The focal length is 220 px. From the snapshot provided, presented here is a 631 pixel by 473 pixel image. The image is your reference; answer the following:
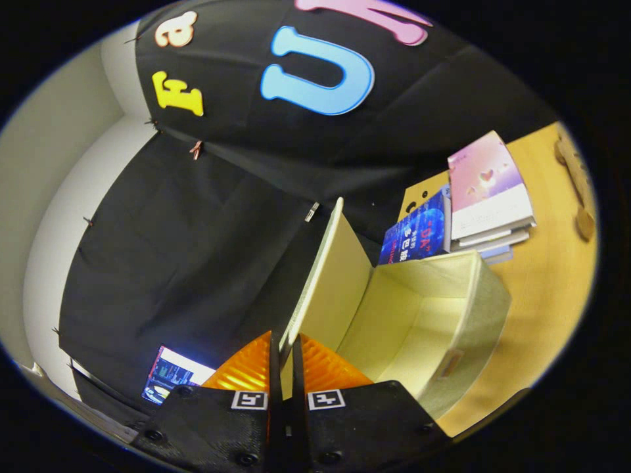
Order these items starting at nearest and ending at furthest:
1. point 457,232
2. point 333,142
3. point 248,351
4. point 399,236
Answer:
point 248,351 < point 457,232 < point 399,236 < point 333,142

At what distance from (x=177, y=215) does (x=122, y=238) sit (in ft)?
1.126

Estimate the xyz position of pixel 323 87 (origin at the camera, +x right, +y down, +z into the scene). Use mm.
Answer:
(41, -495, 482)

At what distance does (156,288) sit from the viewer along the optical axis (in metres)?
0.754

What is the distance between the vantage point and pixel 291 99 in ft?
1.858

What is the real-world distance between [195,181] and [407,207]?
0.998 meters

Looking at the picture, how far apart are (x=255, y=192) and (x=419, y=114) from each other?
83.0 cm

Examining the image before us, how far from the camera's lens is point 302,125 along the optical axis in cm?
68.3

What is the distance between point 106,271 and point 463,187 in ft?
4.623

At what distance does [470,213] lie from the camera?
11.83 inches

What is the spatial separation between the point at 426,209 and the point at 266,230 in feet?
2.309

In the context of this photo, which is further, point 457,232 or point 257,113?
point 257,113

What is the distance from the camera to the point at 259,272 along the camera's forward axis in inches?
35.71

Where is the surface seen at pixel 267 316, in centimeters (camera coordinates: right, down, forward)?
(-20.2, 40.0, 85.6)

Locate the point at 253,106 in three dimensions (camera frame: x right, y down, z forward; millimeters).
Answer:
(-210, -566, 643)

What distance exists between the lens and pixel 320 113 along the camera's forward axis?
1.961 ft

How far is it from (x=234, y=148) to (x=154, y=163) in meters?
0.514

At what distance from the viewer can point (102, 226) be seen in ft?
2.412

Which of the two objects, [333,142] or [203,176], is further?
[203,176]

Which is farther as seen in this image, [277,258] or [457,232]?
[277,258]

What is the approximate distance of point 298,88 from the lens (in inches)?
19.97

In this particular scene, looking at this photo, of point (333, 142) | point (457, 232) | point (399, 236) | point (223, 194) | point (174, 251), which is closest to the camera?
point (457, 232)

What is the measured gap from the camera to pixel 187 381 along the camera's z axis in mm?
588
